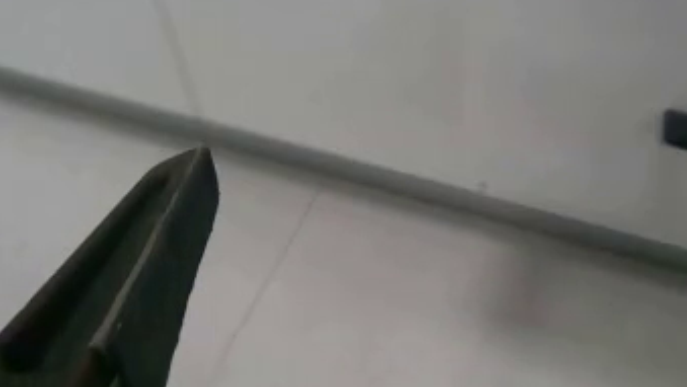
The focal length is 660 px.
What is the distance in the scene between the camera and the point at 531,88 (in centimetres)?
42.0

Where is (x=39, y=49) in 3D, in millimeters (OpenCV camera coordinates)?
(-395, -188, 895)

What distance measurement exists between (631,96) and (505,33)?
88mm

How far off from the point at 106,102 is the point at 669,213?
818mm

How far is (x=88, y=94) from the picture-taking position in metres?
1.017

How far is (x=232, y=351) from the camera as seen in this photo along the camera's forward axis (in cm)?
74.4

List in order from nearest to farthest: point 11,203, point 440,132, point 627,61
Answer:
point 627,61
point 440,132
point 11,203

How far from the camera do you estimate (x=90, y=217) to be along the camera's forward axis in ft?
2.881

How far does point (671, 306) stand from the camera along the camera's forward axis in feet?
2.519

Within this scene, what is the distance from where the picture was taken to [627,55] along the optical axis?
37.6 centimetres

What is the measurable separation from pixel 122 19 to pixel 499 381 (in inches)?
23.48

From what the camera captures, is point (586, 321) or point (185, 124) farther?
point (185, 124)

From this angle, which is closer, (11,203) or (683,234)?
(683,234)

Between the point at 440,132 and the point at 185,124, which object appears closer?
the point at 440,132

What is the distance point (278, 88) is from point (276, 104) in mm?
26

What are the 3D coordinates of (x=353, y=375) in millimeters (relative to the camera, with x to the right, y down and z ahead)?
(10, 199, 721)

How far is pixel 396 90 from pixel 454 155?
0.327 feet

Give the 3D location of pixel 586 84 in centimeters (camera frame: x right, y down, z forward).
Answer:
(15.2, -6.9, 40.1)

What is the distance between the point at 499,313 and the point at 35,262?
56.3 cm

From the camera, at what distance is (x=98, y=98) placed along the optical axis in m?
1.010

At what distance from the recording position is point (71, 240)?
85.7cm

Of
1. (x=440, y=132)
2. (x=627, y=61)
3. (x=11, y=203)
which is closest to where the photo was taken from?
(x=627, y=61)

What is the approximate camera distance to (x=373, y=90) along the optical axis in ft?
2.328
